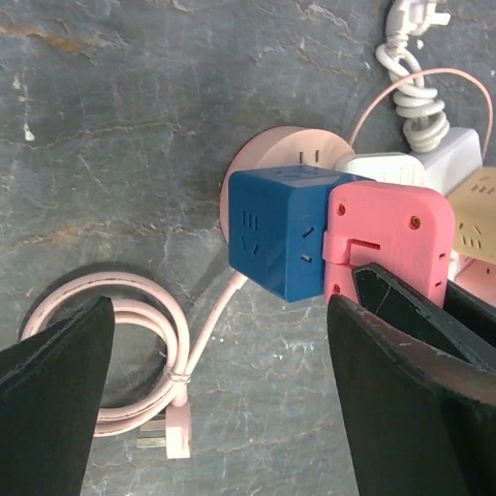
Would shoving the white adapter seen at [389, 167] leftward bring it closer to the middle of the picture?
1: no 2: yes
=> 2: yes
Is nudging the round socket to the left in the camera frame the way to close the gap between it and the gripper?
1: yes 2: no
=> 1: yes
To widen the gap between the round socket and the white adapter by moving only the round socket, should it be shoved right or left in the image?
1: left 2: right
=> 1: left
